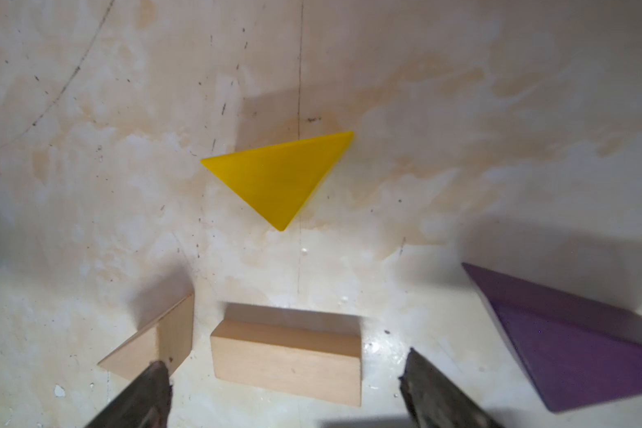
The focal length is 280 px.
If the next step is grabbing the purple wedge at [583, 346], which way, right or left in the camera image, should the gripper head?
right

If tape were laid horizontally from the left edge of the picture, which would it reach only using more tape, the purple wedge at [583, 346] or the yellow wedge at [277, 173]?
the purple wedge

